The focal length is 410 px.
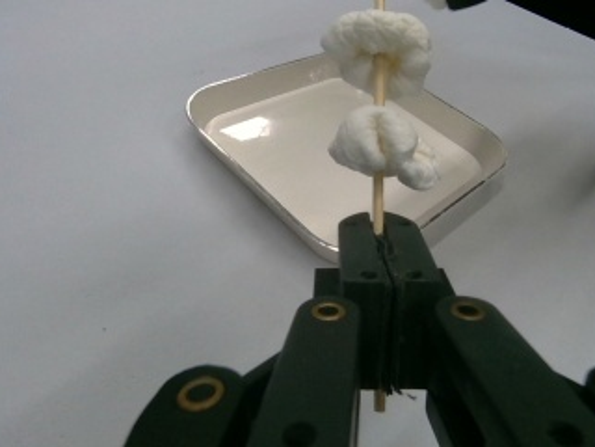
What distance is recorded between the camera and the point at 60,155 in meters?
0.220

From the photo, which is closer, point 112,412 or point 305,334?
point 305,334

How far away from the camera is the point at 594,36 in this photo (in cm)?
45.0

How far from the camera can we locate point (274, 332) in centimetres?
16.3

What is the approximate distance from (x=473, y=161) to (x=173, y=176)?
0.181 meters

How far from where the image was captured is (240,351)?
0.516 feet

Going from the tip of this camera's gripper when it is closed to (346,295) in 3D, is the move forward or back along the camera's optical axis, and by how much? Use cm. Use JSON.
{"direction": "back", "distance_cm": 3.4}

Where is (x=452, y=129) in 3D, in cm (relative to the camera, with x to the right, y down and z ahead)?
(10.3, -6.3, 26.0)

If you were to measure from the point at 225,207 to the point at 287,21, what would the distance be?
0.236 meters

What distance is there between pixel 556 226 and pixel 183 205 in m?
0.207

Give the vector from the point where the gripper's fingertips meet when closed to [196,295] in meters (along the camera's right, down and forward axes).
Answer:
(-0.061, 0.022, 0.060)

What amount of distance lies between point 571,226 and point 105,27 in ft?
1.161

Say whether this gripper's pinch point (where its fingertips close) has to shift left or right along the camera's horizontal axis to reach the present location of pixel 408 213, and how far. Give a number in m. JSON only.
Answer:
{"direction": "right", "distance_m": 0.040}

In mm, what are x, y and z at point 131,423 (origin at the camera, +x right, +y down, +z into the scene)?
(-55, 66, 138)

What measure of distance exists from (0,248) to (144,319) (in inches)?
2.80

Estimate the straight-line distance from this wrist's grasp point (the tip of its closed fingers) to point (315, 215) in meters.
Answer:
0.095

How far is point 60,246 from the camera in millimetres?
182

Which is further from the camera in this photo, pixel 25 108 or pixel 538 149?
pixel 538 149

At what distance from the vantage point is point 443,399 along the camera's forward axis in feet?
0.219

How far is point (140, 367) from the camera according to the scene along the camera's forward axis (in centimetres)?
15.0

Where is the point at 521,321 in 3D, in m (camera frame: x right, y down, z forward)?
(0.103, 0.045, 0.176)

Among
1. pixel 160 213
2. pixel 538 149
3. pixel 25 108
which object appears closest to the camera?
pixel 160 213

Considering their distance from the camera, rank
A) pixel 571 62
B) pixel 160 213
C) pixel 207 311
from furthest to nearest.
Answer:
1. pixel 571 62
2. pixel 160 213
3. pixel 207 311

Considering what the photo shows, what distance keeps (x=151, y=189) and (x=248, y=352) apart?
0.101 metres

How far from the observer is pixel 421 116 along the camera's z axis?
273 mm

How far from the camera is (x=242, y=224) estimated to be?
20.0 cm
